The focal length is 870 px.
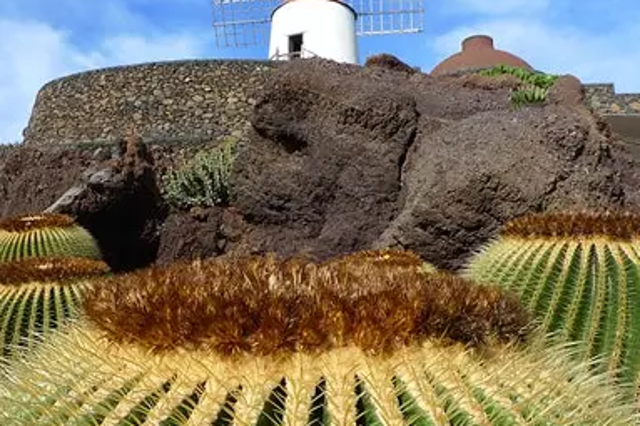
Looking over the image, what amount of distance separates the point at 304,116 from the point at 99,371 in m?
7.77

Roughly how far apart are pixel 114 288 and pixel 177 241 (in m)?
9.38

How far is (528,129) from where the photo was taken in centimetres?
743

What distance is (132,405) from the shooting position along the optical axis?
1485 mm

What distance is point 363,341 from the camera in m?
1.55

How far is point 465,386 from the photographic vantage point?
1.54 metres

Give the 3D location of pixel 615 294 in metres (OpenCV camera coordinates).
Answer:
(1.30, 0.36, 3.84)

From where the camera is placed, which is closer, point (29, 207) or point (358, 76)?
point (358, 76)

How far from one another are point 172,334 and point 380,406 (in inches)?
16.2

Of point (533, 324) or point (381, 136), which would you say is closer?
point (533, 324)

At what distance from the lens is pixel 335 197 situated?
30.3 feet

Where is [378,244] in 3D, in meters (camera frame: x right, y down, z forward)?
(0.53, 0.29, 7.93)

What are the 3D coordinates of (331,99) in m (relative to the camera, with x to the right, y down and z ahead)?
(0.12, -1.18, 9.19)

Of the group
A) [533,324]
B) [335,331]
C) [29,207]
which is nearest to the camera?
[335,331]

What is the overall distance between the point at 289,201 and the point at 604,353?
6035 mm

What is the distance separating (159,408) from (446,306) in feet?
1.86

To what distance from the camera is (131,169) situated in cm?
1156

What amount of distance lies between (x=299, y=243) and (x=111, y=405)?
7.87 m

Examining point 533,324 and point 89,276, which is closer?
point 533,324

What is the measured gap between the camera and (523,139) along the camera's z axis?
734 cm

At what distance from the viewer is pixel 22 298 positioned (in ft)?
17.4

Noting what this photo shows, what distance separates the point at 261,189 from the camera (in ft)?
31.8

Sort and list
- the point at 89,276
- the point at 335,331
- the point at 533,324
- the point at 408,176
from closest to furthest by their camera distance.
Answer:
the point at 335,331
the point at 533,324
the point at 89,276
the point at 408,176
